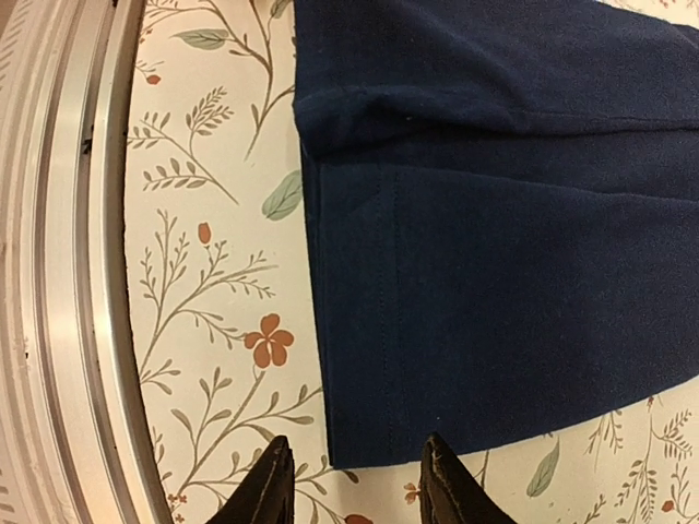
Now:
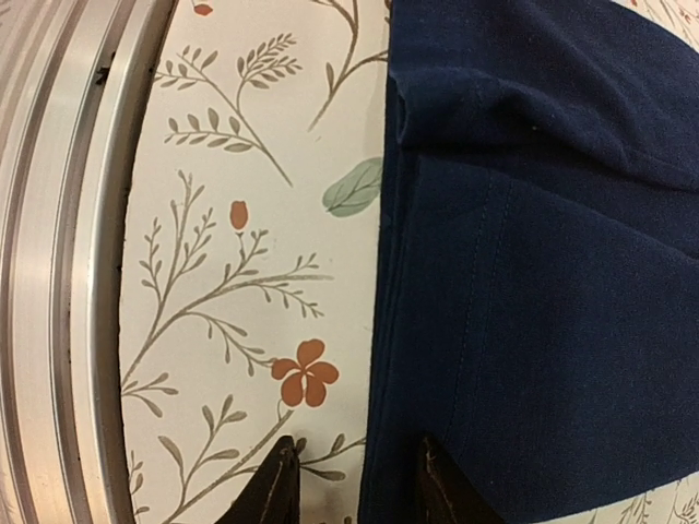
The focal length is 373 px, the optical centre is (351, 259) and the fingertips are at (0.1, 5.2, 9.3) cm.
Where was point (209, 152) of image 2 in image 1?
[176, 191]
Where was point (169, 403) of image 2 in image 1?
[175, 382]
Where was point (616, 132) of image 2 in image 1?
[499, 100]
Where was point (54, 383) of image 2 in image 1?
[89, 389]
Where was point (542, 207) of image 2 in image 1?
[427, 183]
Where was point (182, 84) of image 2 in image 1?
[148, 143]
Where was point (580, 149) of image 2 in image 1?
[460, 123]
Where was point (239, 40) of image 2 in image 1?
[184, 100]
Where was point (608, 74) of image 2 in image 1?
[490, 50]
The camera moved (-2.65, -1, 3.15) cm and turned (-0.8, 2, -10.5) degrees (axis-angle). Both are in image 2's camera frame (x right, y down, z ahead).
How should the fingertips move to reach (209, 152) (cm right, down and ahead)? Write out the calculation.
Match in image 1: (176, 191)
Lens distortion: too large to triangulate
Depth by eye ≈ 10.6 cm
Right of the camera ≈ -4.4 cm
Down from the camera ≈ -3.3 cm
Offset = (right, down, depth) - fingertips = (-4.4, -3.3, 10.6) - (0.1, 5.2, 9.3) = (-4.5, -8.5, 1.3) cm
Is that point where the fingertips would close? no
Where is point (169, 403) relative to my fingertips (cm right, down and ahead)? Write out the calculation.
Match in image 1: (175, 382)
Lens distortion: too large to triangulate
Depth by eye ≈ 9.4 cm
Right of the camera ≈ -5.3 cm
Down from the camera ≈ 4.2 cm
Offset = (right, down, depth) - fingertips = (-5.3, 4.2, 9.4) - (0.1, 5.2, 9.3) = (-5.4, -1.0, 0.1) cm
Is that point where the fingertips would close? no
